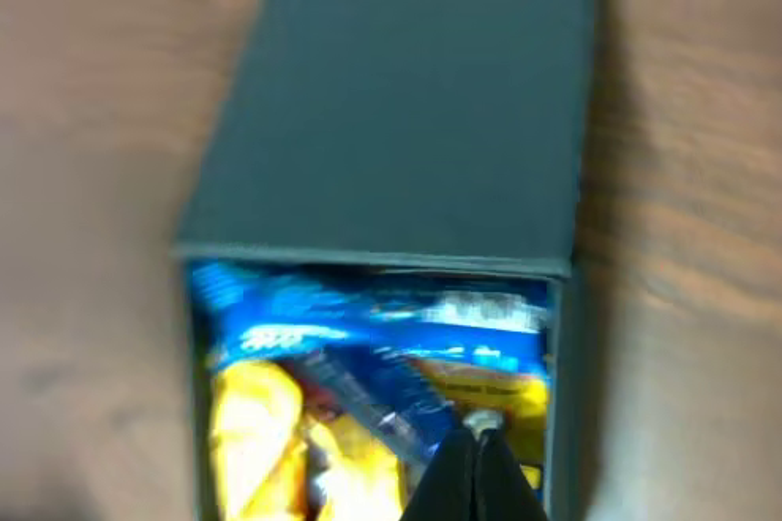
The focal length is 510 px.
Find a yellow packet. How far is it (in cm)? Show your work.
Position in the image: (258, 444)
Edge pixels: (212, 464), (304, 464)
Size in pixels = 304 - 212 = 92 px
True size ≈ 5.1 cm
Depth = focal length · true size / size in pixels = 510 · 5.1 / 92 = 28.3 cm
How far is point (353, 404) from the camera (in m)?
0.25
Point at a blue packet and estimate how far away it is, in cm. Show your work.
Position in the image: (381, 392)
Edge pixels: (354, 416), (402, 356)
Size in pixels = √((402 - 354)² + (416 - 356)²) = 77 px
True size ≈ 3.8 cm
Depth = focal length · true size / size in pixels = 510 · 3.8 / 77 = 25.2 cm
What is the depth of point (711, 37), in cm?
24.1
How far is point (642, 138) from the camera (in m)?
0.26
